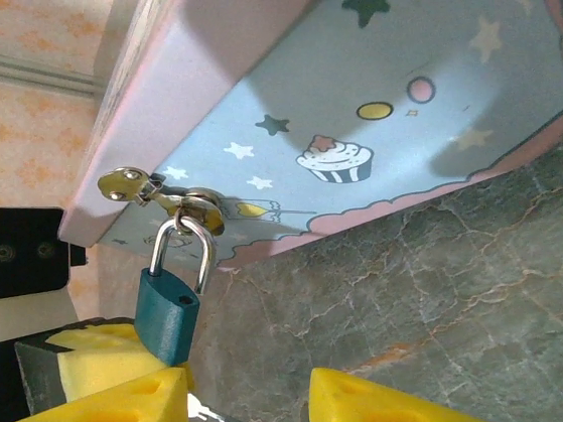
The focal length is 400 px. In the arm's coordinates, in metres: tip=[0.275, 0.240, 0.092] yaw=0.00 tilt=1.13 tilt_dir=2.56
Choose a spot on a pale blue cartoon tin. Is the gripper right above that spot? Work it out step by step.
Pale blue cartoon tin: pixel (324, 110)
Where the gripper would land: (449, 351)
Offset right in the picture ≈ 0.024 m (as if seen from straight overhead; perspective puts the point's pixel left of the landing spot)
Offset up in the picture ≈ 0.059 m
Picture right, in the arm's axes = (cos(yaw), sin(yaw)) = (cos(0.00), sin(0.00)) = (1.000, 0.000)
Picture up, in the arm's axes = (-sin(yaw), cos(yaw)) = (0.000, 1.000)
Move = offset right × picture right + offset up × picture up = 0.024 × (1.000, 0.000) + 0.059 × (0.000, 1.000) = (0.024, 0.059) m
New position = tip + move = (0.275, 0.240) + (0.024, 0.059) = (0.299, 0.299) m
Distance to move = √(0.024² + 0.059²) = 0.064 m
Lined up (within 0.02 m)? 0.064 ≥ 0.02, so no
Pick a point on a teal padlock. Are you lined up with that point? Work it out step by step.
Teal padlock: pixel (168, 318)
Where the gripper would land: (449, 351)
Offset right in the picture ≈ -0.037 m
Offset up in the picture ≈ 0.012 m
Picture right, in the arm's axes = (cos(yaw), sin(yaw)) = (cos(0.00), sin(0.00)) = (1.000, 0.000)
Picture up, in the arm's axes = (-sin(yaw), cos(yaw)) = (0.000, 1.000)
Move = offset right × picture right + offset up × picture up = -0.037 × (1.000, 0.000) + 0.012 × (0.000, 1.000) = (-0.037, 0.012) m
New position = tip + move = (0.275, 0.240) + (-0.037, 0.012) = (0.238, 0.252) m
Distance to move = √((-0.037)² + 0.012²) = 0.039 m
Lined up (within 0.02 m)? 0.039 ≥ 0.02, so no
